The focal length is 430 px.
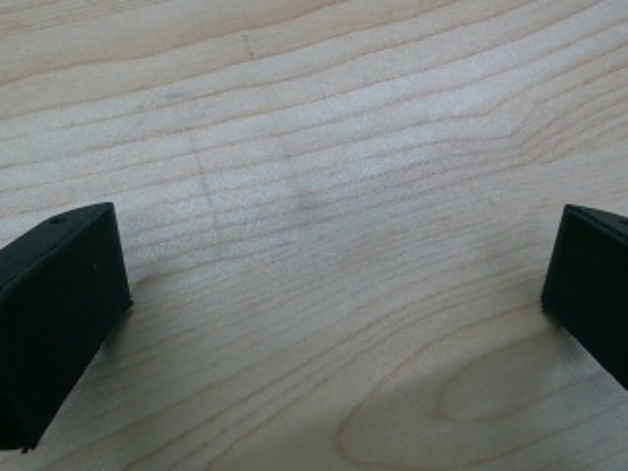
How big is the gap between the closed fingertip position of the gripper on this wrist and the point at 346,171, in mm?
13

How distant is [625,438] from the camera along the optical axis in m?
0.088

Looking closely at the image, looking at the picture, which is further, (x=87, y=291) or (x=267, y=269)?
(x=267, y=269)

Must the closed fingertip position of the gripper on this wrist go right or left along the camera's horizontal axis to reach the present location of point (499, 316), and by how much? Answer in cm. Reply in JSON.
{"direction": "right", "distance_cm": 3.8}

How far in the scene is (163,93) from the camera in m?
0.116

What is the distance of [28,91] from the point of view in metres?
0.115

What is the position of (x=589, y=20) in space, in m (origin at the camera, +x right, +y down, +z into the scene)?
(0.086, -0.067, 0.133)

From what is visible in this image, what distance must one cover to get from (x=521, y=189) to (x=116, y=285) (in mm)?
97

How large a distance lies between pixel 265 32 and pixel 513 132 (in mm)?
76

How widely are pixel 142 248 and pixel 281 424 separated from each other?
5.1 centimetres

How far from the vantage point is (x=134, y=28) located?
4.90 inches

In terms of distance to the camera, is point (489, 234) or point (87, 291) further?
point (489, 234)

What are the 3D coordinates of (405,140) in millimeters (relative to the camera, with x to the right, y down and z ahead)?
(24, -25, 114)

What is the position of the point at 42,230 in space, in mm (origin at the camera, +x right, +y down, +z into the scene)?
(-45, -1, 70)

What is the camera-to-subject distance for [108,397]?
8.8 cm

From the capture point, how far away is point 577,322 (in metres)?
0.080

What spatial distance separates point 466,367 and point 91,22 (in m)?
0.139

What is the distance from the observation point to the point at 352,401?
0.291ft

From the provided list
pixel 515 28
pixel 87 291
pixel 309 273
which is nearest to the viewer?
pixel 87 291

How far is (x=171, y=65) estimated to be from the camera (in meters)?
0.120

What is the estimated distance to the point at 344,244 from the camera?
0.102m

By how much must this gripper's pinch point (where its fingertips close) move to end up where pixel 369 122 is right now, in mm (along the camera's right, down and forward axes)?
(11, -26, 7)

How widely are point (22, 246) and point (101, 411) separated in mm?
41

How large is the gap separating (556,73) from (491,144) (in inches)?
1.34

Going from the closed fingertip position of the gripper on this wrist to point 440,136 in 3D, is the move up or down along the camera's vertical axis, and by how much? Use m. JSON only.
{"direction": "up", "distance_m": 0.022}

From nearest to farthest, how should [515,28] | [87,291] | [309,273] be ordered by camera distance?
1. [87,291]
2. [309,273]
3. [515,28]

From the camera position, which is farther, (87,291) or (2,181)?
(2,181)
